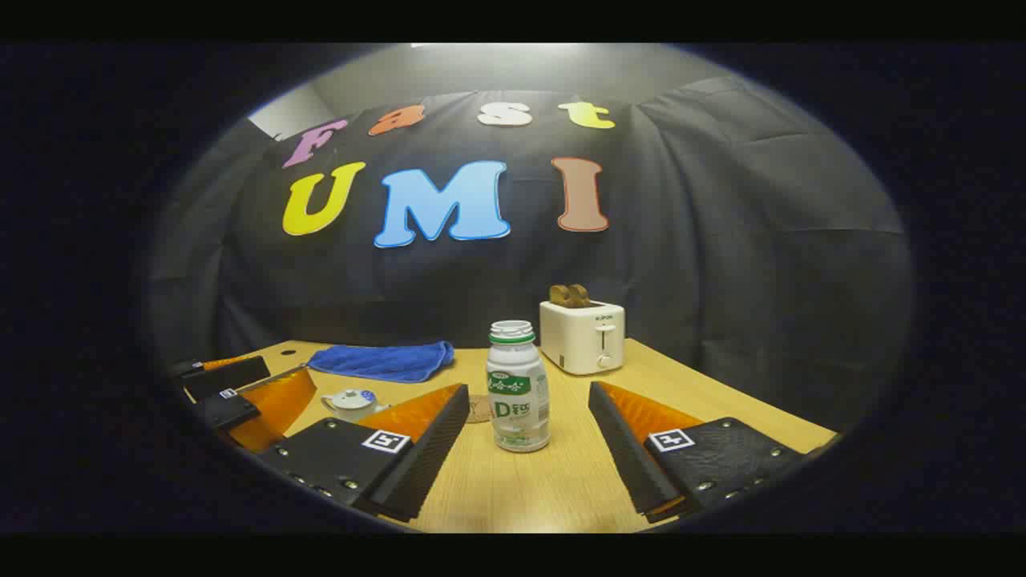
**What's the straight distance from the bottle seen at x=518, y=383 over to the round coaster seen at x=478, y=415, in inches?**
approx. 5.7 in

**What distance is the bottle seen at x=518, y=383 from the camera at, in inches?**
approx. 8.0 in

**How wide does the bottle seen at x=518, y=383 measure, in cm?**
approx. 5.4 cm

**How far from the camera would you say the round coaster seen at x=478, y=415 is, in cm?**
approx. 30.1 cm

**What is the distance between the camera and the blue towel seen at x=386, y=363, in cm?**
approx. 45.4 cm

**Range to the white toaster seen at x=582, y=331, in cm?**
approx. 40.9 cm

